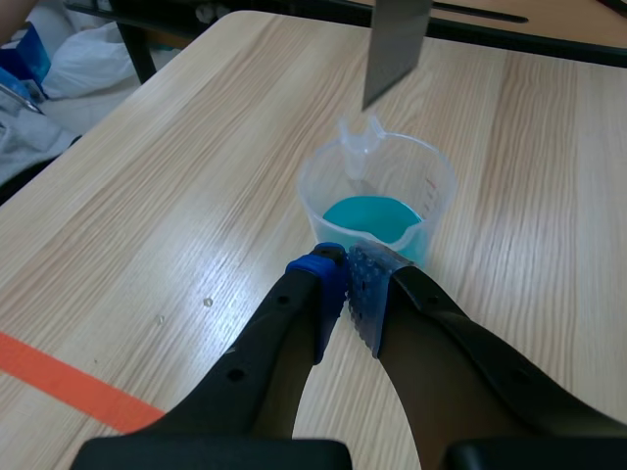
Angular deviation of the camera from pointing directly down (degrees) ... 38
